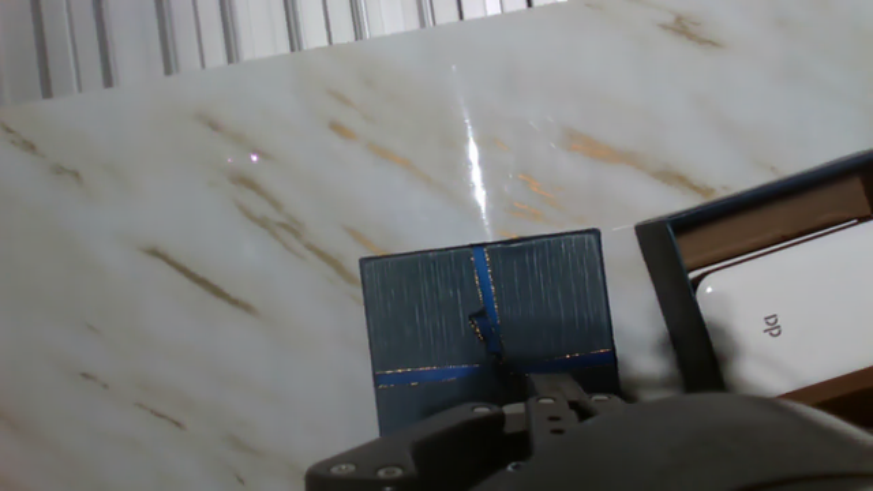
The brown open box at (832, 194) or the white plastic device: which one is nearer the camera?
The white plastic device.
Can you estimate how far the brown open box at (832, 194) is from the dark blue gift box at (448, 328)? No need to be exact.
260 millimetres.
